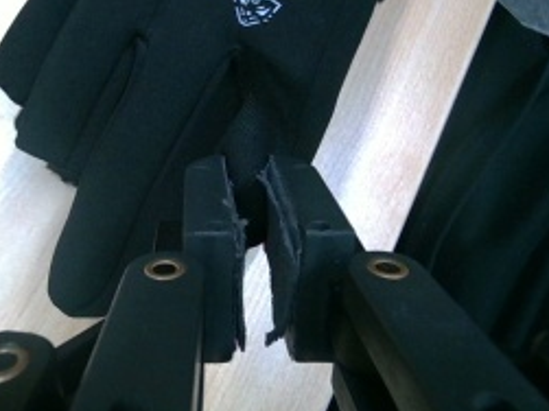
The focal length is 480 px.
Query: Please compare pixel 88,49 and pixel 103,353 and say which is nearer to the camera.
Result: pixel 103,353
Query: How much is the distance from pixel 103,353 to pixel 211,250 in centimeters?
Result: about 3.0cm
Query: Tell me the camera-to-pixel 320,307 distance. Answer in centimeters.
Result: about 8.8cm
